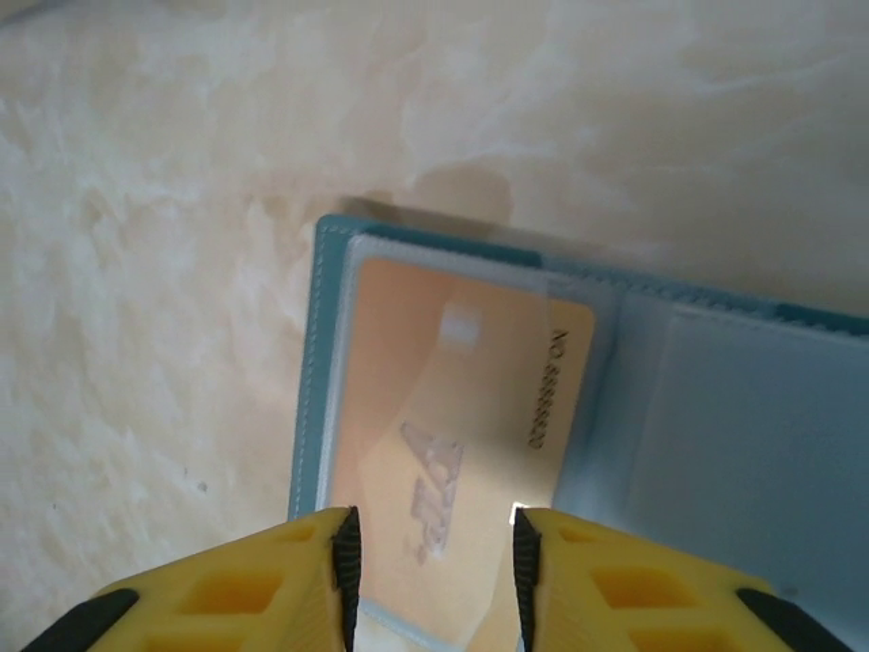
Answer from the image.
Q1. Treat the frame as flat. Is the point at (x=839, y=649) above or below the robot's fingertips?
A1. Below.

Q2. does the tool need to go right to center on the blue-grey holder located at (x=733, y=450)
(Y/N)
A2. Y.

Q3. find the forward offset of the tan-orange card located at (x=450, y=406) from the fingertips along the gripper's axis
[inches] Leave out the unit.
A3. 1.2

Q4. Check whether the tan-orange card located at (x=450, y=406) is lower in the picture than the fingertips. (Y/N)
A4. N.

